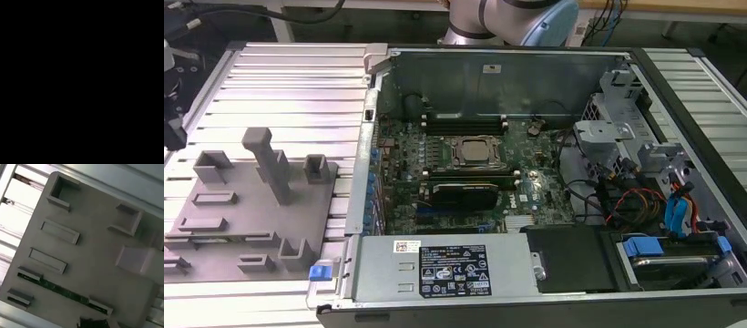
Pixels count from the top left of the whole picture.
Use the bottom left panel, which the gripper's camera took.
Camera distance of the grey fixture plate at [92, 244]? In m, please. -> I'd estimate 0.340m.
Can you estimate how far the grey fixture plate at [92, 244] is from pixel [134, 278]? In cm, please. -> Around 8.1cm, point to point.
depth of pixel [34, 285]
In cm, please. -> Pixel [34, 285] sits about 33.9cm away.
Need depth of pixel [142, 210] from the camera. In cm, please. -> 30.5cm from the camera.
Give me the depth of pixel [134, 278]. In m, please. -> The depth is 0.346m.
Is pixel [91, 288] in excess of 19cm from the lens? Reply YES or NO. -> YES
